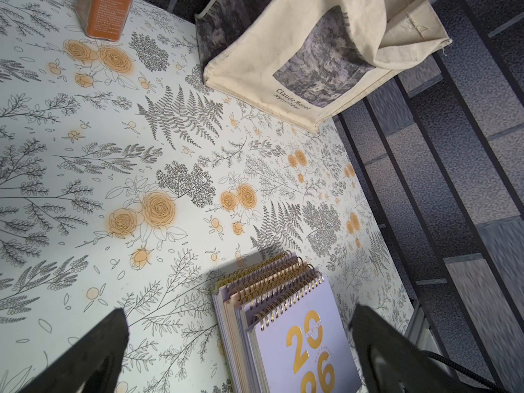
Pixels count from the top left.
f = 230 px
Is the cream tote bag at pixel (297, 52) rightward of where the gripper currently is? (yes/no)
yes
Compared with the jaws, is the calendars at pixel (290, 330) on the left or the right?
right
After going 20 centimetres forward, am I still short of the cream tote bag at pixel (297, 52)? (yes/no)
yes
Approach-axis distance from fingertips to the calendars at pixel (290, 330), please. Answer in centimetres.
about 9.3 centimetres
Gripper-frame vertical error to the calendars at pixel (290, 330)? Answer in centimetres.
15.3 centimetres down
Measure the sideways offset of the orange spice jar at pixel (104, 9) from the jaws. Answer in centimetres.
15.2 centimetres to the left
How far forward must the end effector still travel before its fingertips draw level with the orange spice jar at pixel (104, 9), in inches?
about 10.2 inches
